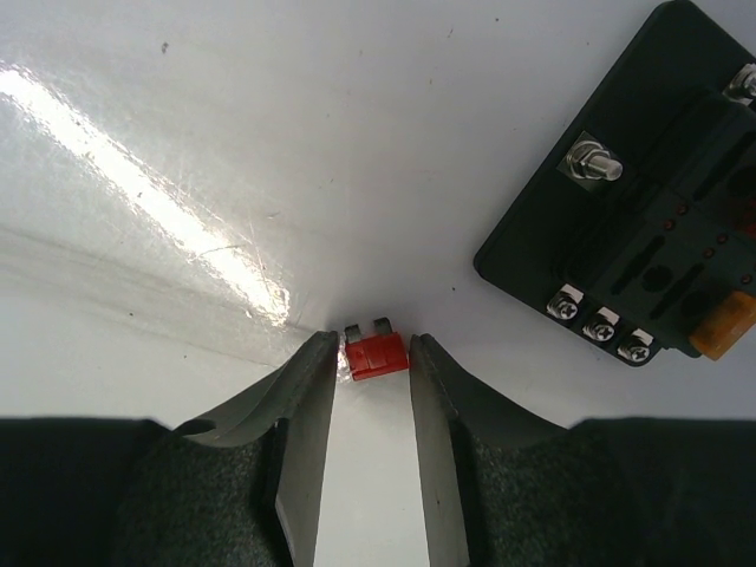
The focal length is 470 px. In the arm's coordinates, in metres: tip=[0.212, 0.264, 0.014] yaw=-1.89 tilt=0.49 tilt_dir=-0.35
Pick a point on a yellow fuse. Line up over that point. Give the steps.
Yellow fuse: at (734, 318)
Where the gripper would land: (363, 342)
Offset right in the image ≈ 0.099 m
Offset up in the image ≈ 0.019 m
Image right, in the arm's axes = (cos(yaw), sin(yaw)) = (cos(-1.89), sin(-1.89)) = (-0.314, -0.949)
Image up, in the arm's axes = (-sin(yaw), cos(yaw)) = (0.949, -0.314)
Move = offset right * image right + offset up * image up = 0.099 * (-0.314, -0.949) + 0.019 * (0.949, -0.314) = (-0.013, -0.100) m
Target = tip + move = (0.212, 0.264) + (-0.013, -0.100) = (0.199, 0.164) m
Distance to move = sqrt((-0.013)^2 + (-0.100)^2) = 0.101 m
Already lined up (within 0.02 m)? 0.101 >= 0.02, so no
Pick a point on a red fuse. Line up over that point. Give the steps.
Red fuse: at (379, 354)
Where the gripper would land: (363, 342)
Offset right in the image ≈ 0.005 m
Offset up in the image ≈ -0.002 m
Image right, in the arm's axes = (cos(yaw), sin(yaw)) = (cos(-1.89), sin(-1.89)) = (-0.314, -0.949)
Image up, in the arm's axes = (-sin(yaw), cos(yaw)) = (0.949, -0.314)
Move = offset right * image right + offset up * image up = 0.005 * (-0.314, -0.949) + (-0.002) * (0.949, -0.314) = (-0.003, -0.004) m
Target = tip + move = (0.212, 0.264) + (-0.003, -0.004) = (0.209, 0.260) m
Distance to move = sqrt((-0.003)^2 + (-0.004)^2) = 0.005 m
Already lined up (within 0.02 m)? 0.005 < 0.02, so yes
